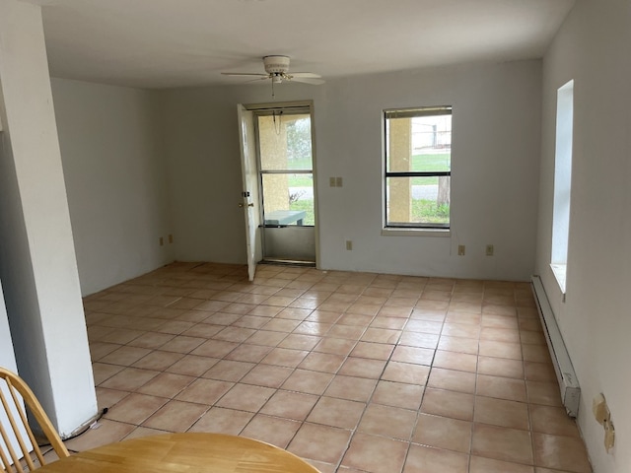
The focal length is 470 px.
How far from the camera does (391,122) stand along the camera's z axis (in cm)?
507

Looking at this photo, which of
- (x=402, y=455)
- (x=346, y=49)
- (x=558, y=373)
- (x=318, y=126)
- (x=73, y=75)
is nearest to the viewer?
(x=402, y=455)

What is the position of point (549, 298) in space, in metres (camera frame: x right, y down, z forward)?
(1.86, 0.49, 3.72)

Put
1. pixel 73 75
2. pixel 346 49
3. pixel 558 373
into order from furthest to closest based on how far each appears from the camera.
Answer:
pixel 73 75, pixel 346 49, pixel 558 373

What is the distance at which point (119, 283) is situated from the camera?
538 cm

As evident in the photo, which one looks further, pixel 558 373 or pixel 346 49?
pixel 346 49

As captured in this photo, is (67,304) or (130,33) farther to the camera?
(130,33)

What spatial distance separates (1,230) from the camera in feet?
7.64

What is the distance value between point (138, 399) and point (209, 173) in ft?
11.6

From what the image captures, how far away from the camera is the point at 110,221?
5246 mm

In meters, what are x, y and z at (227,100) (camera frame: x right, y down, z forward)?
(-1.06, -1.63, 5.60)

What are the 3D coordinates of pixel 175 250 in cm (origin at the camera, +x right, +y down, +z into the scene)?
(-188, 19, 627)

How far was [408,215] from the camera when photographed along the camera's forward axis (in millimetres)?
5223

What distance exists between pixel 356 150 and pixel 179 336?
8.92 ft

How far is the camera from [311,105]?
5.23 metres

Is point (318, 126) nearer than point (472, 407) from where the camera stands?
No

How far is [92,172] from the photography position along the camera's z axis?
500 centimetres

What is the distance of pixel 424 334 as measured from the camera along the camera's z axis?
11.9 feet

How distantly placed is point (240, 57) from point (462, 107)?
2289 millimetres

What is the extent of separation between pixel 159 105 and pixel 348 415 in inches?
187

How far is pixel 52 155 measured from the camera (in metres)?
2.36

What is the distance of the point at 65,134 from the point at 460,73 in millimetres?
3990

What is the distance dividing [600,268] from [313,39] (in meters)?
2.33
